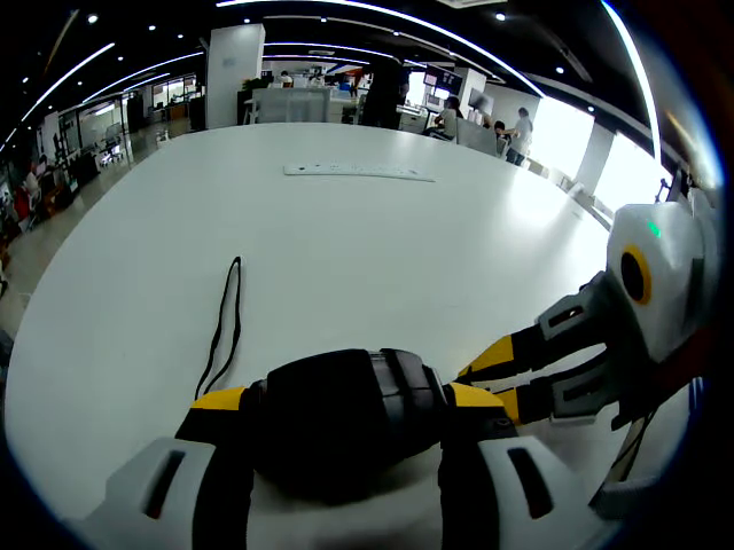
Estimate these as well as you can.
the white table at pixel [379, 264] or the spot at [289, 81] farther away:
the spot at [289, 81]
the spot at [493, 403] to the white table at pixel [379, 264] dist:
17.5 cm
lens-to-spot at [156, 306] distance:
15.7 cm
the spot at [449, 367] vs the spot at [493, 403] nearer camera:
the spot at [493, 403]
